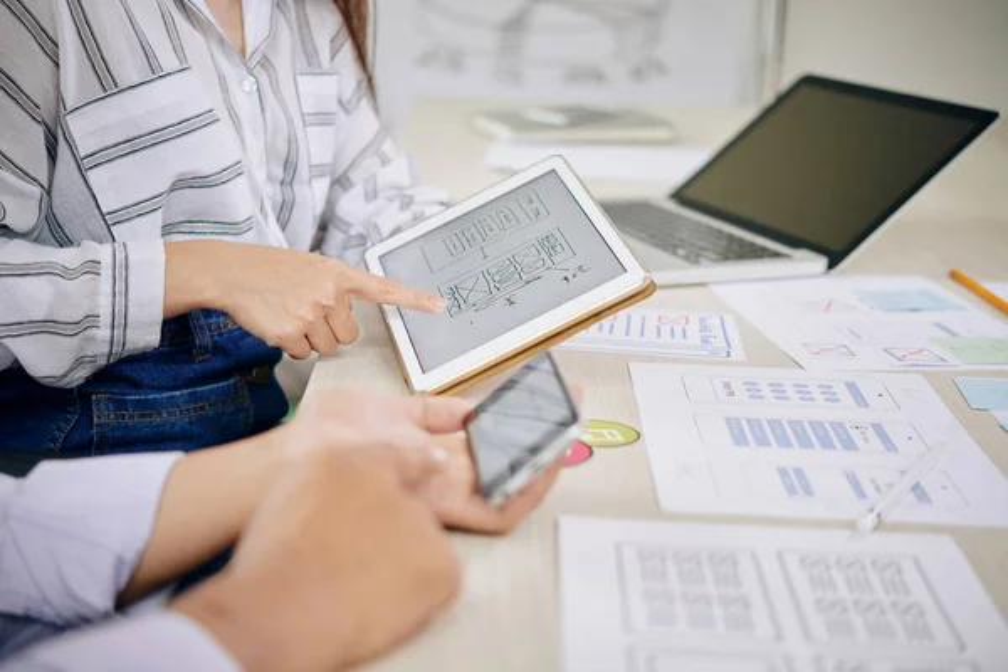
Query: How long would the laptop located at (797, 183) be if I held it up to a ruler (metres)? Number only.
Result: 0.41
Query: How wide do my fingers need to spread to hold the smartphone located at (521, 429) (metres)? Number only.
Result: 0.07
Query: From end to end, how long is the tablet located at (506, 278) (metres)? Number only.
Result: 0.21
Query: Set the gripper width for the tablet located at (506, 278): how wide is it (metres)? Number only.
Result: 0.14
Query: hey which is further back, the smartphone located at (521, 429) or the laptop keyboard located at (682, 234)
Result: laptop keyboard
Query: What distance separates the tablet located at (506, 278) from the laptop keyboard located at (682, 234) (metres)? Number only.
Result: 0.37
